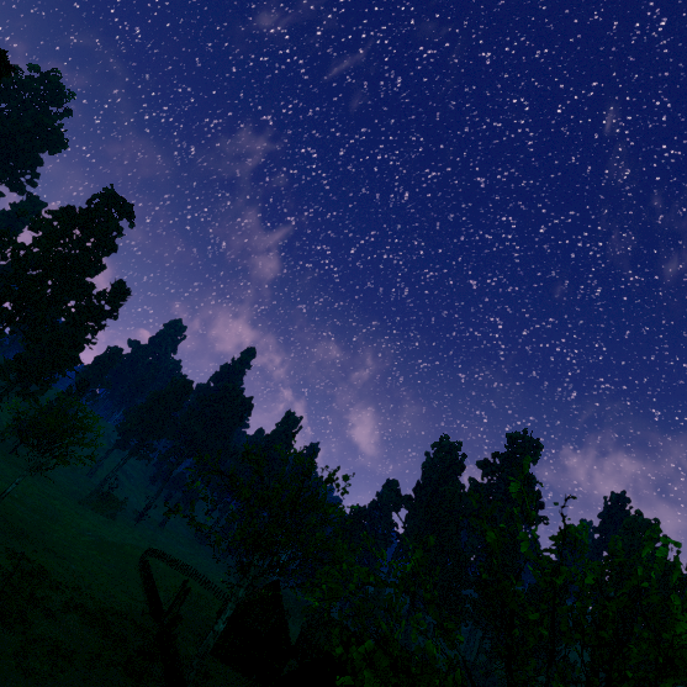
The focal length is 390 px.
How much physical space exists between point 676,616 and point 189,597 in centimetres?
6233

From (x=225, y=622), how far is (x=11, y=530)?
20.3 metres

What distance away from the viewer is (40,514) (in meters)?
46.5

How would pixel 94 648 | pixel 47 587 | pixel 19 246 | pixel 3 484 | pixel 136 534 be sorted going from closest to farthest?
pixel 94 648
pixel 47 587
pixel 3 484
pixel 19 246
pixel 136 534

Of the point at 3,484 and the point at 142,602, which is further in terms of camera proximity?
the point at 3,484

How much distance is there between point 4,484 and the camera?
47.3 metres

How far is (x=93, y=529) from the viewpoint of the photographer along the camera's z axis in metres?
54.0

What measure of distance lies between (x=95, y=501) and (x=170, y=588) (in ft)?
98.1

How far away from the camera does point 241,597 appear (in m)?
25.9

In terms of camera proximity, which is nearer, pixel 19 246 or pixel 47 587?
pixel 47 587

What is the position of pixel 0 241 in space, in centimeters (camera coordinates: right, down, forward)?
(-5242, -1550, 6254)

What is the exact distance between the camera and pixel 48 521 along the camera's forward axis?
46.5m

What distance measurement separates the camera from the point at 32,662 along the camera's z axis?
19304mm

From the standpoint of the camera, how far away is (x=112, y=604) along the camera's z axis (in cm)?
3063

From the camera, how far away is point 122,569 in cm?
4269

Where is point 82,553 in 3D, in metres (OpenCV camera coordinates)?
(-26.48, 21.33, 39.89)

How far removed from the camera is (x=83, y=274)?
204 ft

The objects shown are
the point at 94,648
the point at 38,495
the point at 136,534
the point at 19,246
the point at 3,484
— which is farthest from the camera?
the point at 136,534

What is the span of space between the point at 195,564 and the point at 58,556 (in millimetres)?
49233

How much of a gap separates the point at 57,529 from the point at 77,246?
4391cm

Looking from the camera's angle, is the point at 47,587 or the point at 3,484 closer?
the point at 47,587

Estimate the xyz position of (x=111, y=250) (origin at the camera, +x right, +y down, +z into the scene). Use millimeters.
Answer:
(-40624, -16048, 71096)

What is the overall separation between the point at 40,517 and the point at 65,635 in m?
30.1
